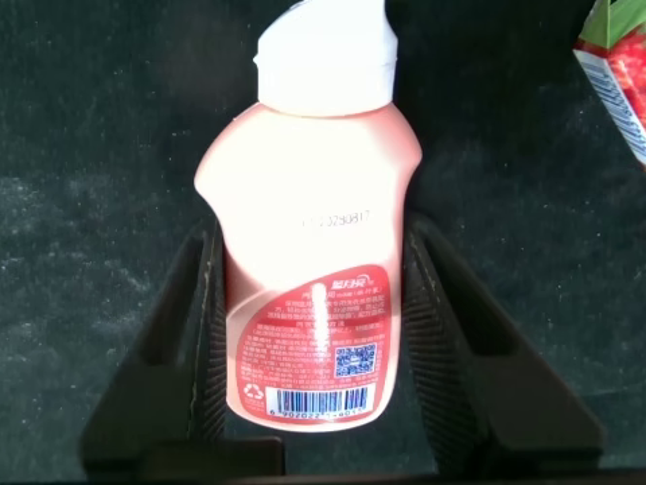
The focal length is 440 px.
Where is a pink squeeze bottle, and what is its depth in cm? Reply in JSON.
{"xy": [308, 166], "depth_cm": 9.1}
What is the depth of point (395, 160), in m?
0.095
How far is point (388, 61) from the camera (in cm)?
9.1
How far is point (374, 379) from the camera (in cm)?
11.2
